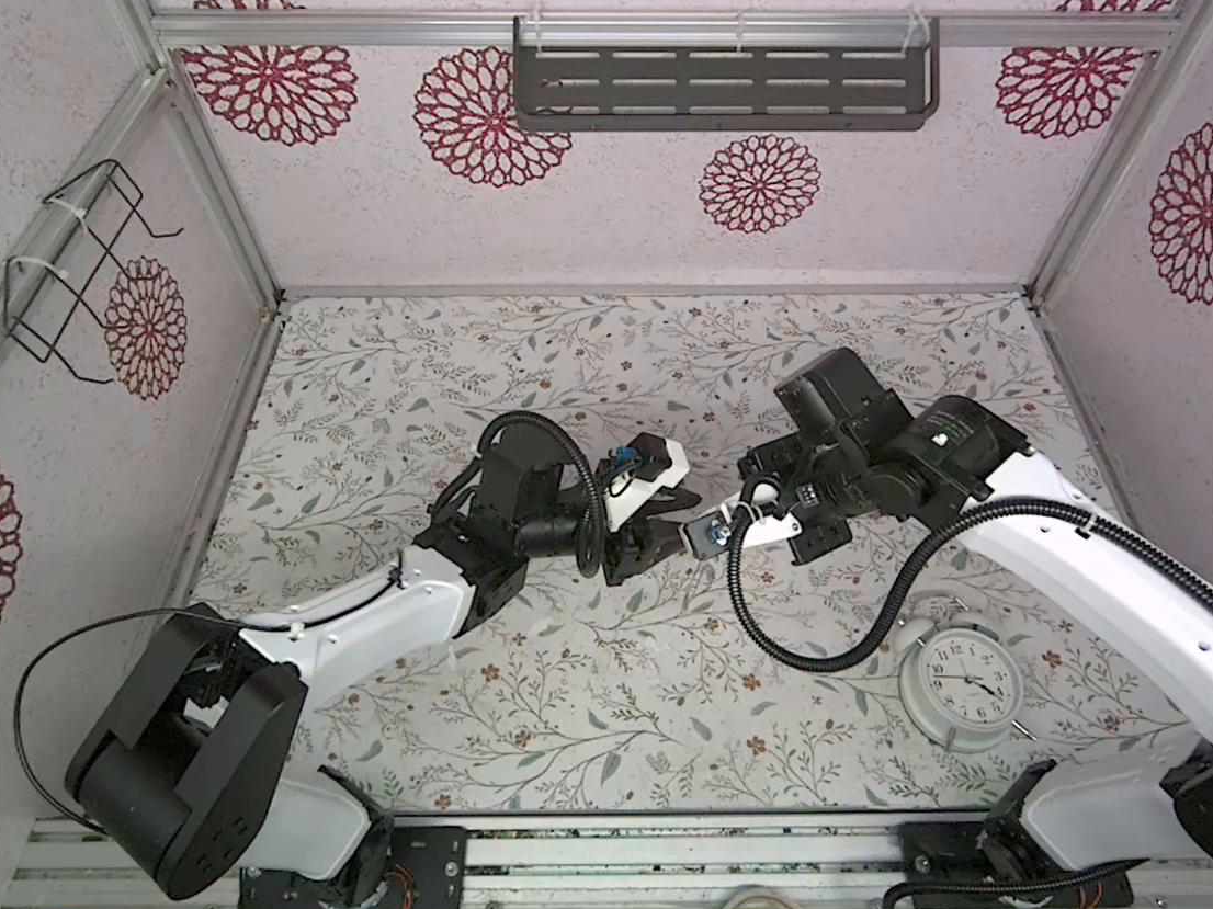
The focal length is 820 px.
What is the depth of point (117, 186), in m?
0.852
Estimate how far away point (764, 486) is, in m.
0.652
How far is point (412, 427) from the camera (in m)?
1.086
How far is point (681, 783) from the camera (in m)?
0.809
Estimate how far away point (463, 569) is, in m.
0.622
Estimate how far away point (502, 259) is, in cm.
124.3
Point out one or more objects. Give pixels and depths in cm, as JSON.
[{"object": "white round alarm clock", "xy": [961, 688], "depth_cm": 82.6}, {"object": "aluminium base rail", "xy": [543, 873], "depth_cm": 77.0}]
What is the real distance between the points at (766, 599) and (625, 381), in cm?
35.4
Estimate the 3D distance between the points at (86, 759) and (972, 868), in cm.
72.5
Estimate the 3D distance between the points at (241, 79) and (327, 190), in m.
0.182
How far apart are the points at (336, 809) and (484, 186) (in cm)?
79.0
